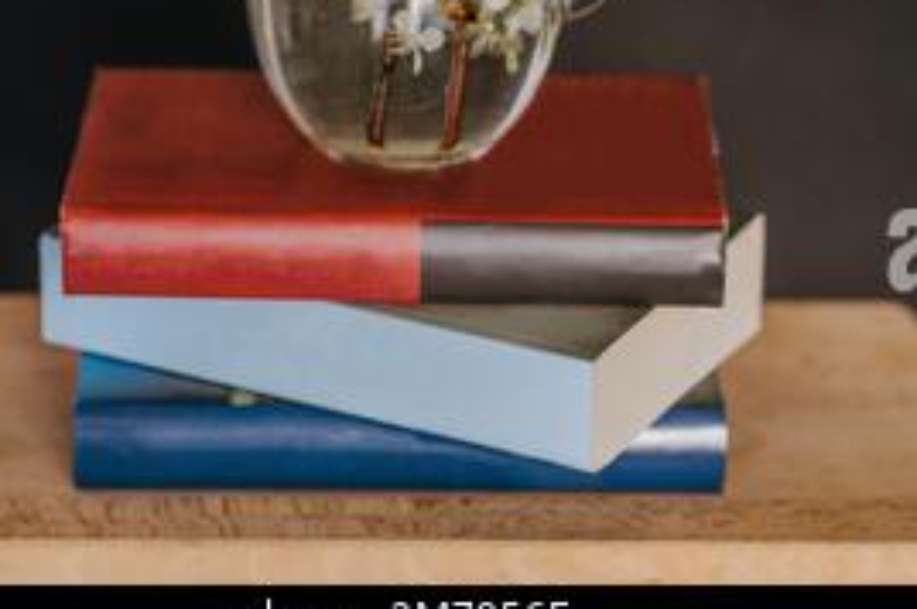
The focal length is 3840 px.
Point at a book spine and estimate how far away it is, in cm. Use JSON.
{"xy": [391, 258], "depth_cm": 125.0}
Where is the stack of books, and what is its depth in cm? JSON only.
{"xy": [398, 299], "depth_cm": 125.3}
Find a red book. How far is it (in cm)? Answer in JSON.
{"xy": [391, 234], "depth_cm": 124.9}
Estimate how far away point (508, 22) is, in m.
1.275
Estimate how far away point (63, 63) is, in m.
1.525
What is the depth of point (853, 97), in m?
1.525
